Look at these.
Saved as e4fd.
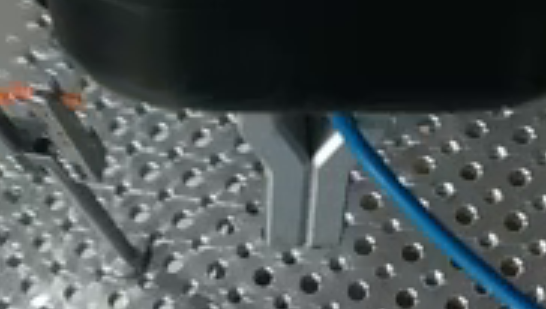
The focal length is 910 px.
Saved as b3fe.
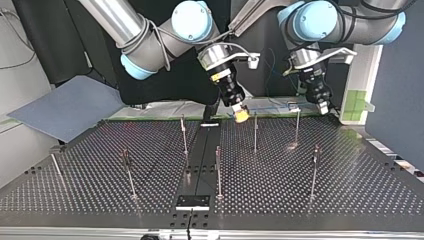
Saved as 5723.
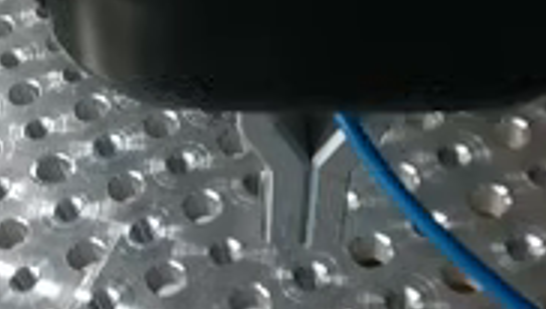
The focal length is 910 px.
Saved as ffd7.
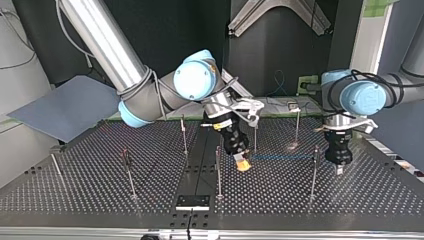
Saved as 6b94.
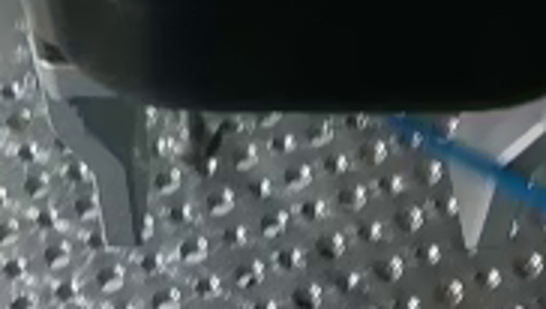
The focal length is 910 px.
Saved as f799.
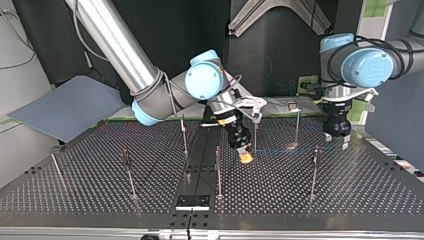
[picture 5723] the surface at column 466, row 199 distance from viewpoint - 20 cm
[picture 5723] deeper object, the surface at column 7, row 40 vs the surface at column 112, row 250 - the surface at column 7, row 40
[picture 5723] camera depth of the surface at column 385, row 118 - 22 cm
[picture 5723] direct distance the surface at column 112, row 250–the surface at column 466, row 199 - 8 cm
